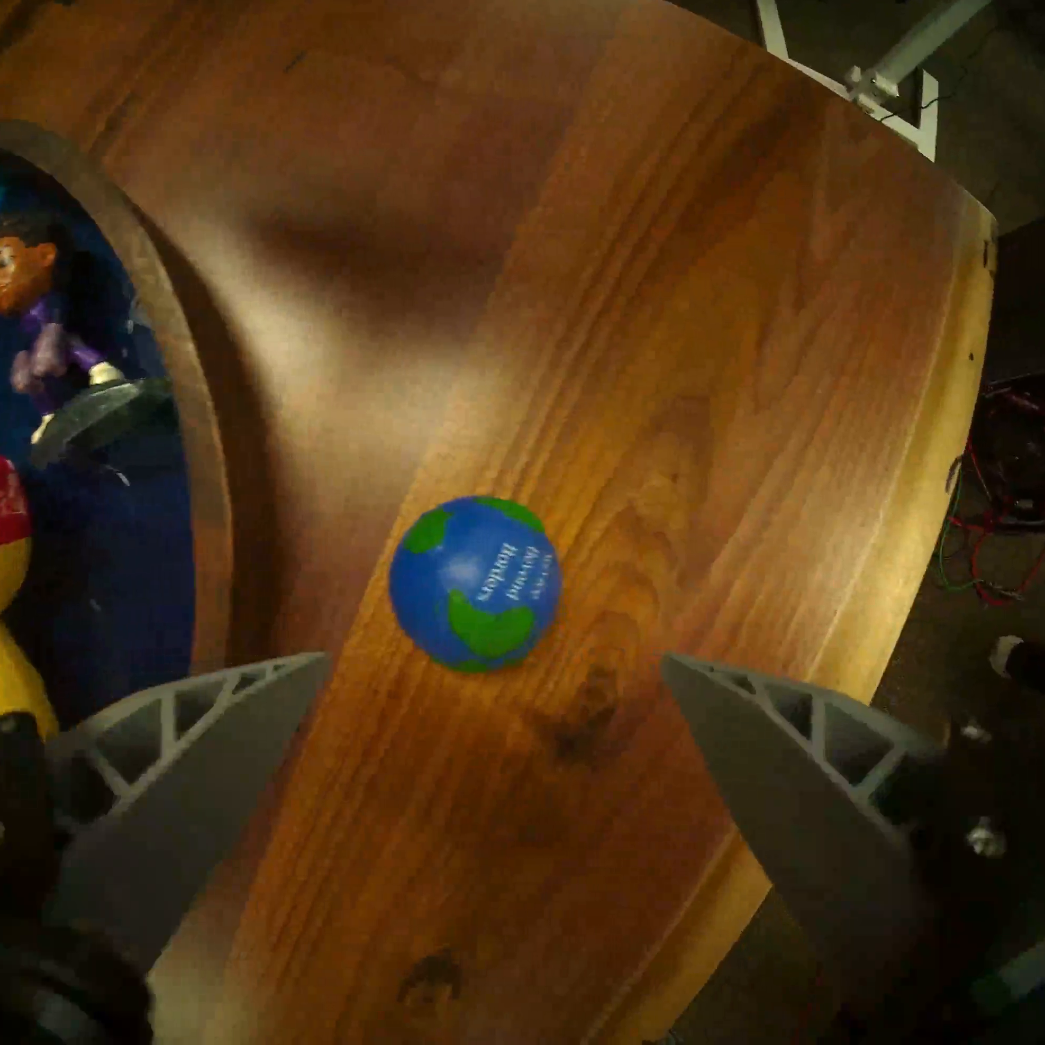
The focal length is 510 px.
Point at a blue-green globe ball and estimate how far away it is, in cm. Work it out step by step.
Pixel: (473, 569)
Edges: (452, 500), (498, 668)
Size in pixels = √((498 − 452)² + (668 − 500)²) = 174 px
Actual size ≈ 6.0 cm
Distance from the camera = focal length × actual size ÷ size in pixels = 510 × 6.0 ÷ 174 = 17.6 cm
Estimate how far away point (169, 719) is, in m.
0.072
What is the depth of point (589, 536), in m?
0.232
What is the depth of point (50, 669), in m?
0.203
